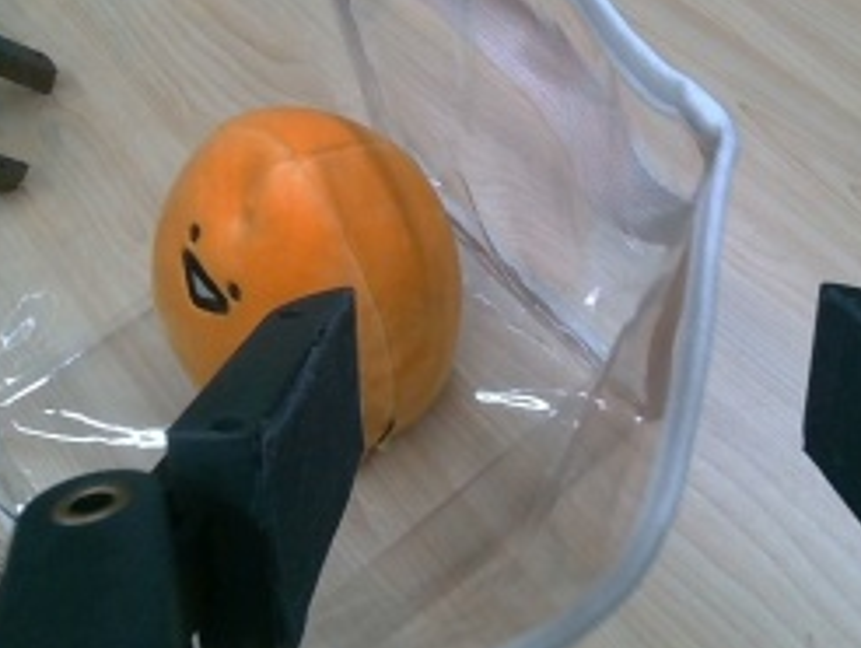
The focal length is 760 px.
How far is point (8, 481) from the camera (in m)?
0.331
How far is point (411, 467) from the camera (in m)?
0.330
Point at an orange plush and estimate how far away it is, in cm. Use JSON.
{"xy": [302, 211], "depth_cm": 23.8}
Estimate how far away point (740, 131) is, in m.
0.415
